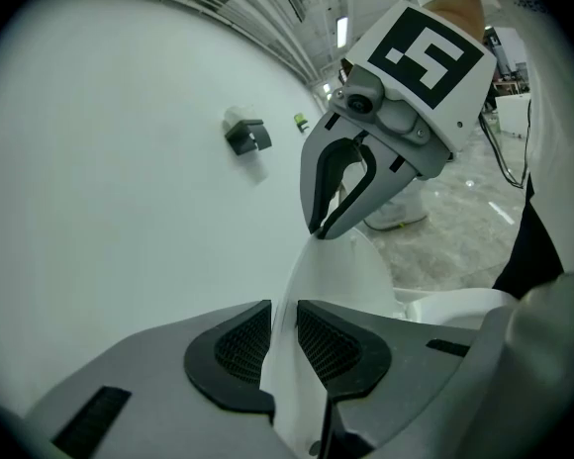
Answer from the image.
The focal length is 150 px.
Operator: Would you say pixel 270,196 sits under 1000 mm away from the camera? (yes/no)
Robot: yes
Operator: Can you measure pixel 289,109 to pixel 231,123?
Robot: around 1242 mm
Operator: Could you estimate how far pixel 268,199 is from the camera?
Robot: around 672 mm
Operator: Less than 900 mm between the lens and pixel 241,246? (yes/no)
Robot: yes
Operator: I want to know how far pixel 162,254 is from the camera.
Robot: around 279 mm
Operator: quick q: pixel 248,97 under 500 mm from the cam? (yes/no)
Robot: no
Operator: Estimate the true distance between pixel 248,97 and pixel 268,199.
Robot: around 725 mm
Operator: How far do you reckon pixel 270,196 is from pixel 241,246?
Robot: around 308 mm
